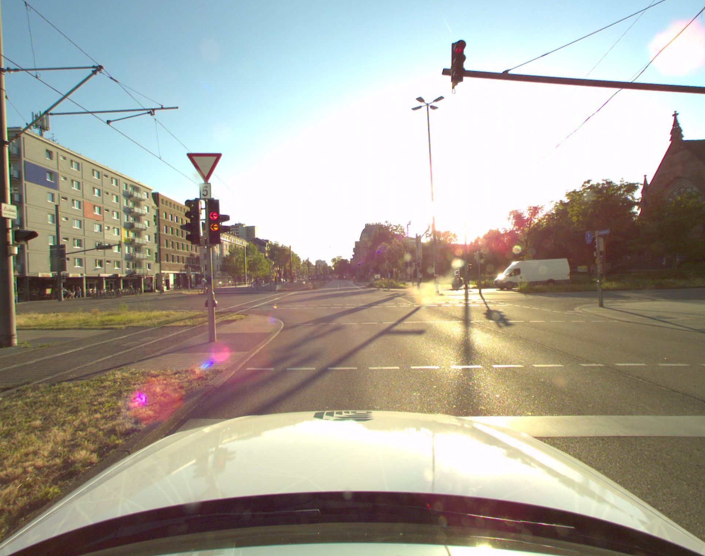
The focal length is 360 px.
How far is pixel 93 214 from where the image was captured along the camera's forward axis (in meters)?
53.5

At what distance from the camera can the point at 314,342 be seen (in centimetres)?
841

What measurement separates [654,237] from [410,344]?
5188cm

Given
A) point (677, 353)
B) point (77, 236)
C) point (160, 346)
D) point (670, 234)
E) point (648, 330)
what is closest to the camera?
point (677, 353)

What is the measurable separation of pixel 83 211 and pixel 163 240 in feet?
76.1

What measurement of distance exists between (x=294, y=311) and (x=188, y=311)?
5695mm

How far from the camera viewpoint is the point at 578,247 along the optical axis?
56.0m

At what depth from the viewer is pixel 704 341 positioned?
27.6 feet

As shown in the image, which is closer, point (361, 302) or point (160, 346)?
point (160, 346)

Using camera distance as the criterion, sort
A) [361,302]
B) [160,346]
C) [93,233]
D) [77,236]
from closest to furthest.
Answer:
[160,346], [361,302], [77,236], [93,233]

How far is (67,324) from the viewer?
12.1 metres

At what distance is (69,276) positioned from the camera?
158ft

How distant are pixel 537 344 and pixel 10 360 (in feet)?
37.1

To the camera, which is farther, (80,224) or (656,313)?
(80,224)

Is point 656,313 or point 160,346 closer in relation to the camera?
point 160,346

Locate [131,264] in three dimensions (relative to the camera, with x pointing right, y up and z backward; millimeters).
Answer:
(-40217, 2497, -62736)

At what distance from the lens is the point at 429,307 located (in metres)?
17.1

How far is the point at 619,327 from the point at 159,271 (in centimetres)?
7888

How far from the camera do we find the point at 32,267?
42.5 metres

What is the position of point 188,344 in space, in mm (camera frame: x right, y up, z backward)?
(-3928, -1577, -8330)

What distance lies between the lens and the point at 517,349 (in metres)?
7.45

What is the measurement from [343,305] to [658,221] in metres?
46.5

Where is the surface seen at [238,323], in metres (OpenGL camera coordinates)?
(-3.99, -1.56, -12.21)
